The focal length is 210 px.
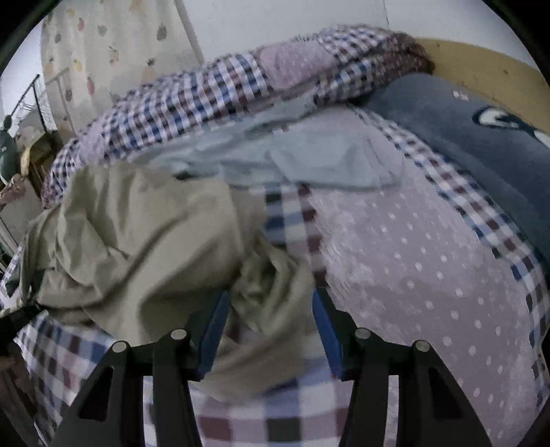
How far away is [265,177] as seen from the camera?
33.1 centimetres

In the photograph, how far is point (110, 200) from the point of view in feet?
0.815

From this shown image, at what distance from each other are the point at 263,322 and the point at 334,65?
2.415 feet

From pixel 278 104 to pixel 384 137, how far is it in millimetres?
345

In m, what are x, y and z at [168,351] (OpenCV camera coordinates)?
(-0.037, 0.041, 0.061)

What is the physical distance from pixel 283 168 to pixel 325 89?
47.8 centimetres

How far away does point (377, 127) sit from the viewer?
477mm

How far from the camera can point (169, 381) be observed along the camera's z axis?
1.89 inches

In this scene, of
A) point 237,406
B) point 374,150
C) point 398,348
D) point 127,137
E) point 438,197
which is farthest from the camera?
point 127,137

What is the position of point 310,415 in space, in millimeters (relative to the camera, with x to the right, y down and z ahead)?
(27, 122, 104)

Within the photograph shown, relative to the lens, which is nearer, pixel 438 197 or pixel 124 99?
pixel 438 197

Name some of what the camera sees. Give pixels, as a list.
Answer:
- wall [275, 24]

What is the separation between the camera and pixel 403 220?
243 mm

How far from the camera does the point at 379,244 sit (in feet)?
0.726

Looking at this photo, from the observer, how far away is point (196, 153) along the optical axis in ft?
1.280

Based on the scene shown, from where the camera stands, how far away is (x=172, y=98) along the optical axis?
546mm

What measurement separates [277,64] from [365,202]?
57.3cm

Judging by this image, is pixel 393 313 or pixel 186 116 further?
pixel 186 116
